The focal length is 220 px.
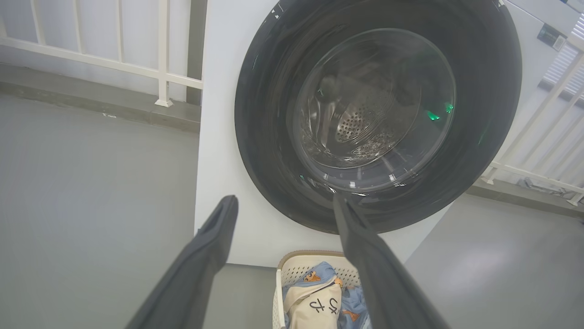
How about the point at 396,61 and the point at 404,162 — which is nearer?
the point at 396,61

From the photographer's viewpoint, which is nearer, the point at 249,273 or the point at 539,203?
the point at 249,273

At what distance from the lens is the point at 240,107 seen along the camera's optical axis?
13.80 inches

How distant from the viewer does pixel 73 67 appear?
1.15 meters

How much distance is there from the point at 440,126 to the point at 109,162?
3.450 ft

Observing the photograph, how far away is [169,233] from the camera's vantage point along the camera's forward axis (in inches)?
25.12

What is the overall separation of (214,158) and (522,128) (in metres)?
1.99

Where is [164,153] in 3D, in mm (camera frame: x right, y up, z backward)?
(-558, 102, -976)

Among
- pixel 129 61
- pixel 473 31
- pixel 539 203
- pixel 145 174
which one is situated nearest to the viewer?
pixel 473 31

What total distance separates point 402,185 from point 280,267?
31.4 cm

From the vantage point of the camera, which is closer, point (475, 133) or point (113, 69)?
point (475, 133)

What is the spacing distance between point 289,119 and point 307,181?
0.13m

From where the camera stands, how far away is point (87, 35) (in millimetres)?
1016

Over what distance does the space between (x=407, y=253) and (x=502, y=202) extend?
1.51m

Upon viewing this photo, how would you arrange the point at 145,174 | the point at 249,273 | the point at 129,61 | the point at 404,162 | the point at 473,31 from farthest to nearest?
the point at 129,61 > the point at 145,174 > the point at 249,273 > the point at 404,162 > the point at 473,31

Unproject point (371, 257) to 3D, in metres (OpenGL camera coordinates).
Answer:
(0.025, -0.026, -0.071)

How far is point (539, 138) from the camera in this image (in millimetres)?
1487

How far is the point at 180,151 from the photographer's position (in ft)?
3.34

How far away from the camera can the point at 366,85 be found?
40.7 centimetres

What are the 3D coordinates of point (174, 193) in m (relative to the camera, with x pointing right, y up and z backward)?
(-0.411, -0.061, -0.776)

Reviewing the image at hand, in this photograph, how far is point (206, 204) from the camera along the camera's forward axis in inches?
18.72

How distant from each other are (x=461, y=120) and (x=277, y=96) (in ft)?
1.10

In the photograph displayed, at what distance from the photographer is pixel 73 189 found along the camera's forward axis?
67.1cm
